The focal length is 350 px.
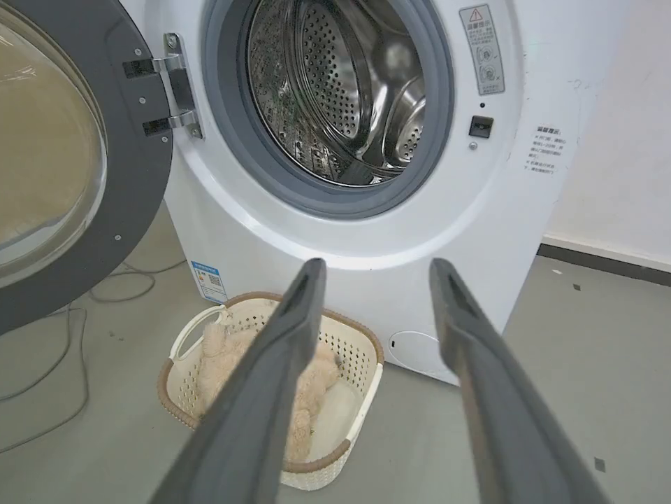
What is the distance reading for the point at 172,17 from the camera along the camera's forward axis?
0.449 metres

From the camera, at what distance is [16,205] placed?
414 millimetres

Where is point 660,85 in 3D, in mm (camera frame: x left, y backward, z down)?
(-647, -595, -333)

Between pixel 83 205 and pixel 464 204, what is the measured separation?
485mm

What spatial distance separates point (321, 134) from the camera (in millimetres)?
827

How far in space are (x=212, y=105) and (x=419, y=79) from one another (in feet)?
1.365

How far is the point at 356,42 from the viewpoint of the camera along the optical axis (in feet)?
2.357

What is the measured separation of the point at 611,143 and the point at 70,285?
103.1 centimetres

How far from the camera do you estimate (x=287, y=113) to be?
2.571 ft

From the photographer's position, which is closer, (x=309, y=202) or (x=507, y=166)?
(x=507, y=166)

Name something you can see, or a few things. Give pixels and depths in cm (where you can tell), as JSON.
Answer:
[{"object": "thin cable", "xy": [47, 430]}, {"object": "machine", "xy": [485, 231], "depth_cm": 40.6}, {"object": "door", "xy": [135, 182], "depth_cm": 49.8}]

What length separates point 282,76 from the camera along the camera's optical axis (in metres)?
0.771

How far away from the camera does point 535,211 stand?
1.196ft

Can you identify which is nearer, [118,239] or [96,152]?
[96,152]

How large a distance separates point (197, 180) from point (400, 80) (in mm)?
466

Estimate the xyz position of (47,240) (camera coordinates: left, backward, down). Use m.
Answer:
(0.355, -0.447, -0.014)

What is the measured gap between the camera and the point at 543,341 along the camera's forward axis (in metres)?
0.709

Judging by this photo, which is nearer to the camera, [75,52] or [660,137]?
[75,52]
